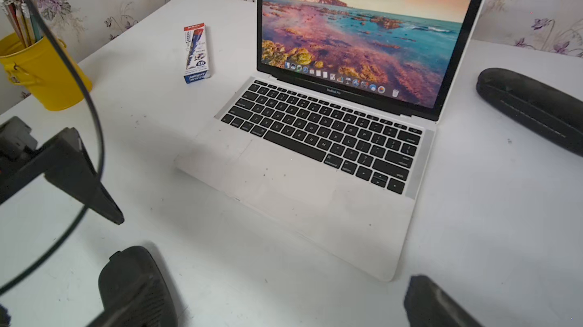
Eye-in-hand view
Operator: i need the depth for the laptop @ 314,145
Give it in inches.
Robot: Its depth is about 14.9 in.
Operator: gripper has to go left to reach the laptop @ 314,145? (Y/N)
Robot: N
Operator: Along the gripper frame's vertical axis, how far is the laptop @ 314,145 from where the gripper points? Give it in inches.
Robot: It's 3.7 in down in the gripper's frame.
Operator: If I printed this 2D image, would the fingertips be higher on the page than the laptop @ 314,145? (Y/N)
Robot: N.
